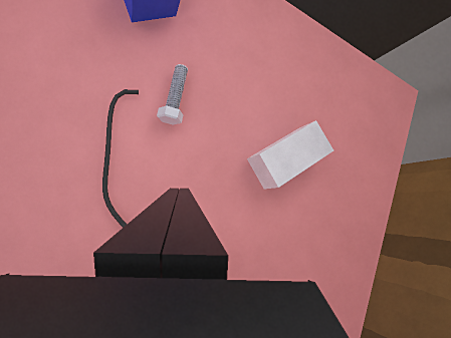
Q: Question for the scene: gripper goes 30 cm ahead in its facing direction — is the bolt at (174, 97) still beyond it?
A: no
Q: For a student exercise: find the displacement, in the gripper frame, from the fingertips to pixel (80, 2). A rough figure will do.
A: left by 13 cm; up by 17 cm; forward by 17 cm
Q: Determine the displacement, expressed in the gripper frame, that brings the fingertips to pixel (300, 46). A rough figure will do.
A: right by 16 cm; up by 13 cm; forward by 24 cm
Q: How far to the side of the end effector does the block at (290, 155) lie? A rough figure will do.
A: right by 12 cm
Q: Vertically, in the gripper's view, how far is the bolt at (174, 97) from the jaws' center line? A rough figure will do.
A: up by 6 cm
